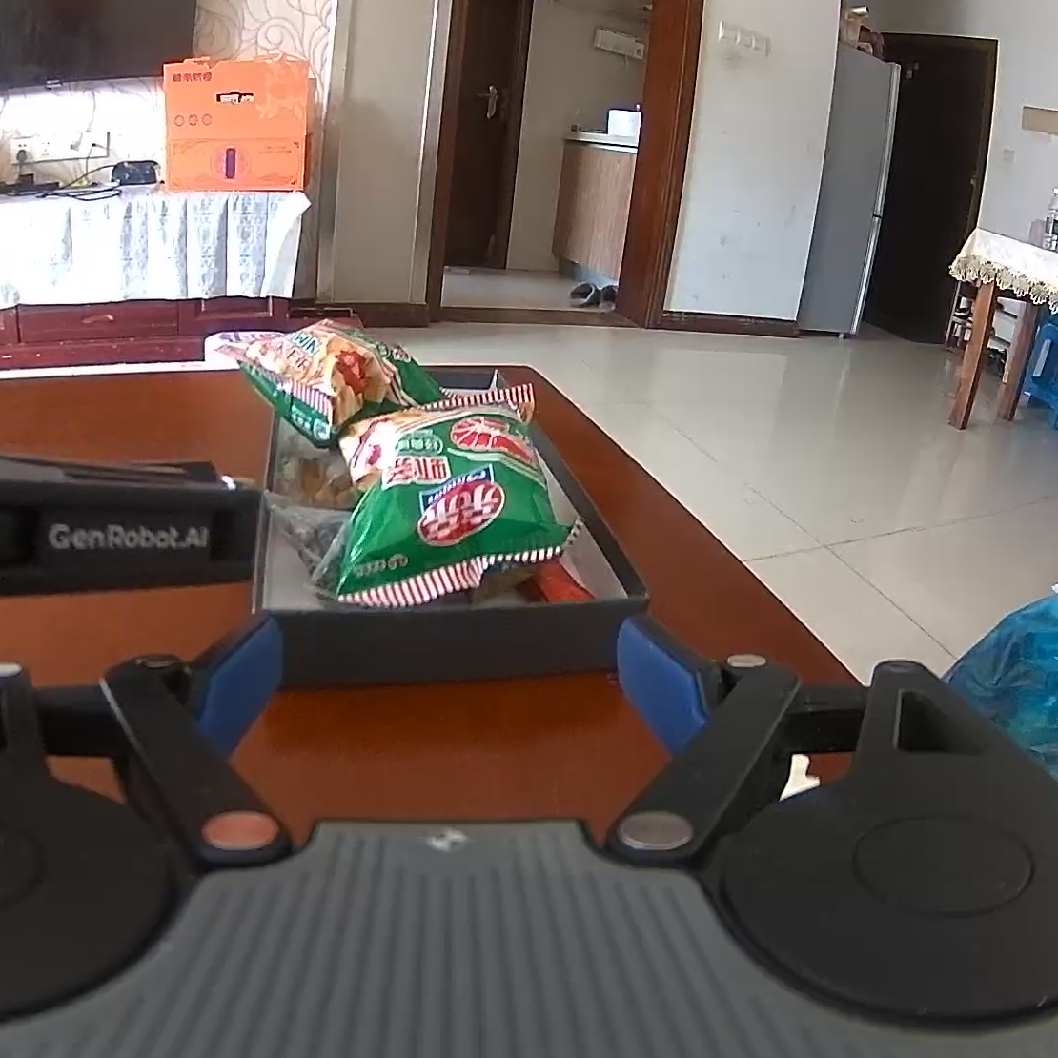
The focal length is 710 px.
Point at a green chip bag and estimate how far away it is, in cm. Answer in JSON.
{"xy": [457, 502], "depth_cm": 30.2}
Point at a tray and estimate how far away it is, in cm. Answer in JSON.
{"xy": [335, 644], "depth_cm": 28.6}
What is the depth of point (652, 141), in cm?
272.6
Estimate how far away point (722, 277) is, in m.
2.947
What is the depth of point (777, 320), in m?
3.146
